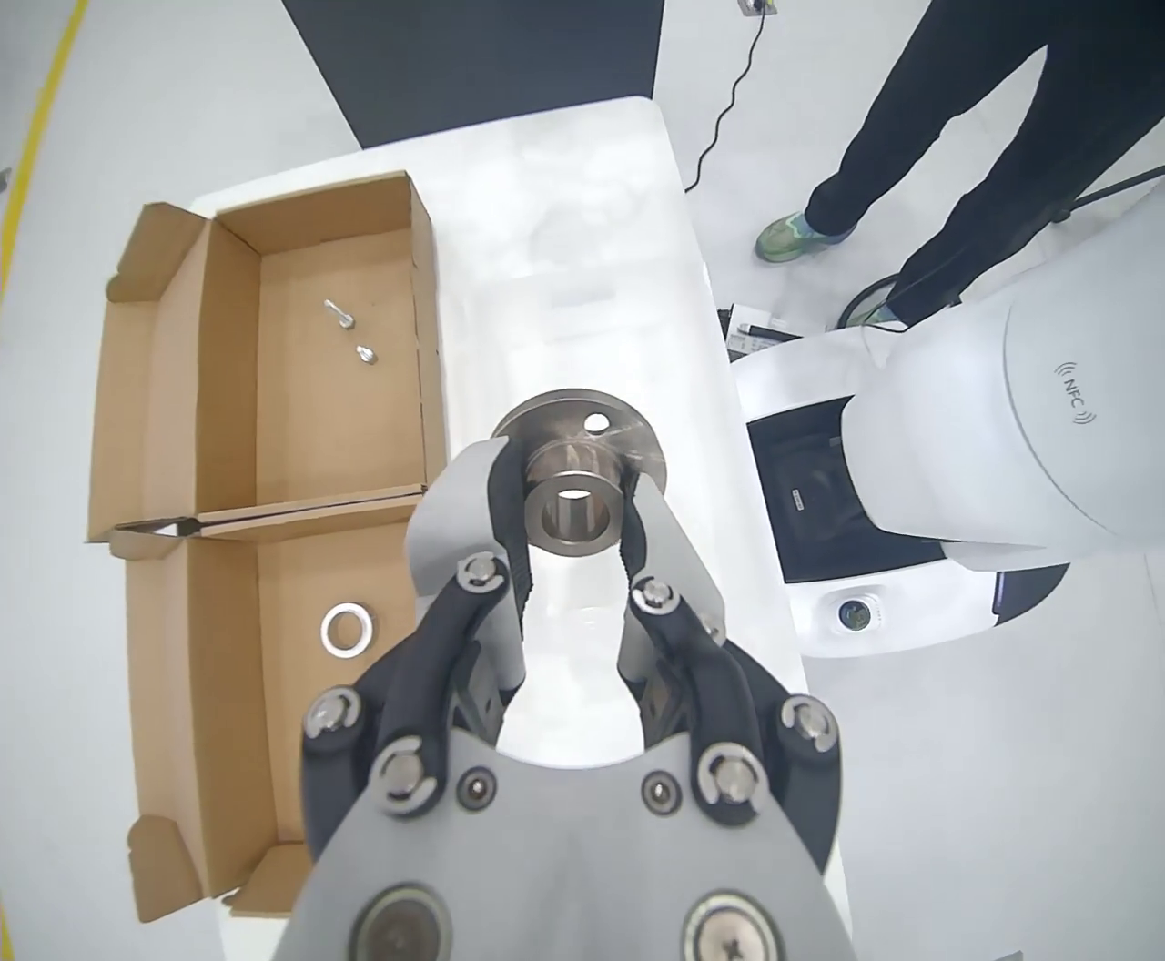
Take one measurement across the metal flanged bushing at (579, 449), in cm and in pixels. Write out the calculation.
Real size ≈ 5.0 cm
Endpoints: (561, 391), (610, 545)
Size in the image = sqrt((610 - 561)^2 + (545 - 391)^2) = 162 px
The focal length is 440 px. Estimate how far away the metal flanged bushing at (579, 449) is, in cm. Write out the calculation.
Depth = focal length * real size / size in the image = 440 * 5.0 / 162 = 13.6 cm
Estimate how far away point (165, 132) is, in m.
1.400
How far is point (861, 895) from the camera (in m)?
0.901
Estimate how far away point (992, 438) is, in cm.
28.6
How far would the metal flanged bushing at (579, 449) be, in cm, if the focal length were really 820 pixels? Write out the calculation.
Depth = focal length * real size / size in the image = 820 * 5.0 / 162 = 25.3 cm
